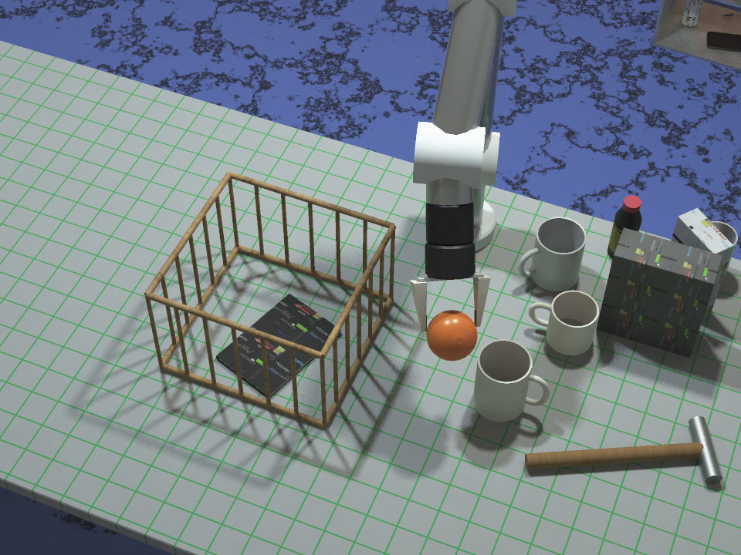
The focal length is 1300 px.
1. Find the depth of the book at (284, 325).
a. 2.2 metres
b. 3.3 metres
a. 2.2 metres
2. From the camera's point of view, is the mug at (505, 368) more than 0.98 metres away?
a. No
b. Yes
b. Yes
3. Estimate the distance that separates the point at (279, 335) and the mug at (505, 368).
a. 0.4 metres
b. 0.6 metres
a. 0.4 metres
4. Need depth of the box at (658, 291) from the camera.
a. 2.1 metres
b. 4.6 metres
a. 2.1 metres
